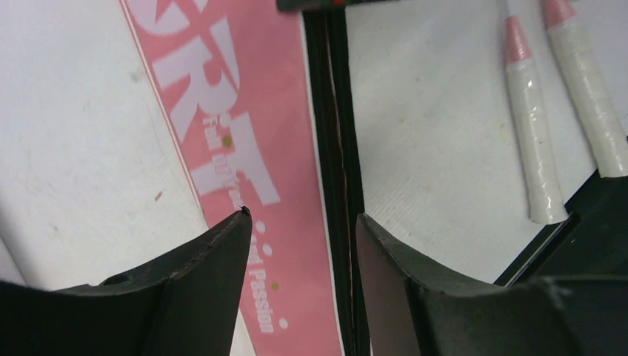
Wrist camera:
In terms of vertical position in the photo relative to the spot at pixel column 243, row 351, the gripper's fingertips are further up.
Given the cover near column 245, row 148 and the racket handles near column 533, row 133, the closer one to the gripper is the cover.
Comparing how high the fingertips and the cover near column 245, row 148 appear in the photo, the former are lower.
